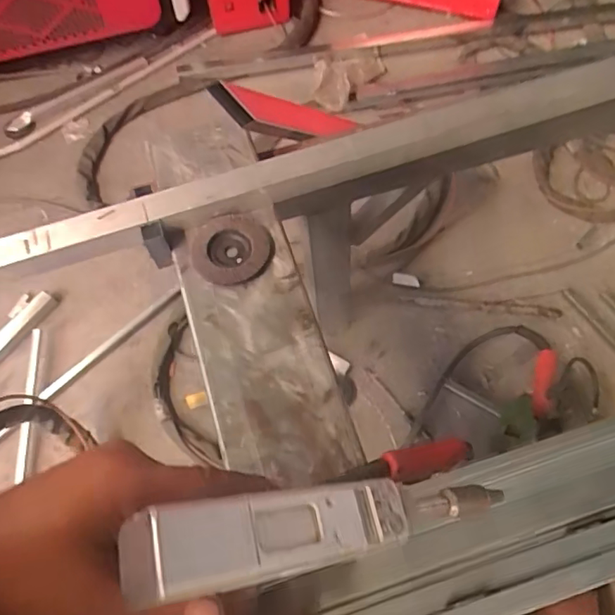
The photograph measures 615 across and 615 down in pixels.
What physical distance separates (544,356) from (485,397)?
0.19 m

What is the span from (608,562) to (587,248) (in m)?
1.25

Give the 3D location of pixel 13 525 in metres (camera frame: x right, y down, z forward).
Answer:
(-0.130, 0.096, 0.244)

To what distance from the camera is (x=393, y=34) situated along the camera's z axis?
1924mm

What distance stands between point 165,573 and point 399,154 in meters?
0.65

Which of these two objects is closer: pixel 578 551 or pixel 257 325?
pixel 578 551

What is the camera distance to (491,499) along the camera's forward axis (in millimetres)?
353

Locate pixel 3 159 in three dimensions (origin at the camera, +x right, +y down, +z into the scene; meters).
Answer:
(-1.006, -0.491, 1.835)

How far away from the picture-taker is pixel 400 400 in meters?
1.34

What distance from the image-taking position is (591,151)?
5.499ft

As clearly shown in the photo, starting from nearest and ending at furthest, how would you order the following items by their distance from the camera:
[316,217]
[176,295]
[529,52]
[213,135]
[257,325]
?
[257,325] < [213,135] < [316,217] < [176,295] < [529,52]

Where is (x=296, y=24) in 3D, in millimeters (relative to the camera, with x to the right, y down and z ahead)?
(-39, -1020, 2000)

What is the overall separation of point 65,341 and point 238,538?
138.7 cm

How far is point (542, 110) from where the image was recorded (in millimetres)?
762

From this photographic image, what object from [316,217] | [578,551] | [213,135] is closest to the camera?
[578,551]

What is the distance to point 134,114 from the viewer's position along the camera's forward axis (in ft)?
5.82

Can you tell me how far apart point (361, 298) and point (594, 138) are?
890 millimetres

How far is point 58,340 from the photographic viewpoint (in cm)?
146.7

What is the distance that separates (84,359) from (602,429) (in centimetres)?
128.0

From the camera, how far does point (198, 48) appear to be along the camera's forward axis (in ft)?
6.66

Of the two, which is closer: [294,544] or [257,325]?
[294,544]

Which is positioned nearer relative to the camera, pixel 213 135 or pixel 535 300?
pixel 213 135

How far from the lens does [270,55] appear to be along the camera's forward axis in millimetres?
1931
